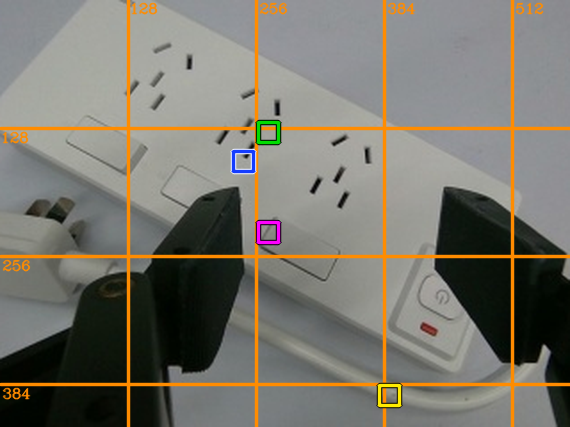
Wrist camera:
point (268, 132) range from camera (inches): 6.6
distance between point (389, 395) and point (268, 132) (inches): 4.7
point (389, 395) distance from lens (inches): 6.0
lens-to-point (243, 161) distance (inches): 6.4
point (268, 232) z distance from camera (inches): 6.0
